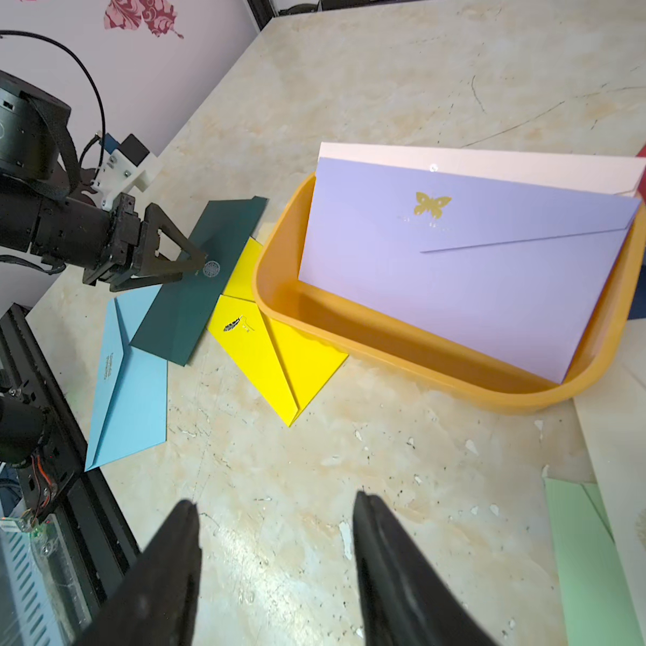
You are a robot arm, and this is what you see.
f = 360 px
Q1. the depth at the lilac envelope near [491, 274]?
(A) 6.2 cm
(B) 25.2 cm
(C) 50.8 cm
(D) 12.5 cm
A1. B

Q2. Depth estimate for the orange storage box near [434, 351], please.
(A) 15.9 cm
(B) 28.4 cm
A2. B

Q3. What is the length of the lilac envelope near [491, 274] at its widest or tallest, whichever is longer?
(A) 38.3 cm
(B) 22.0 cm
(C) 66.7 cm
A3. B

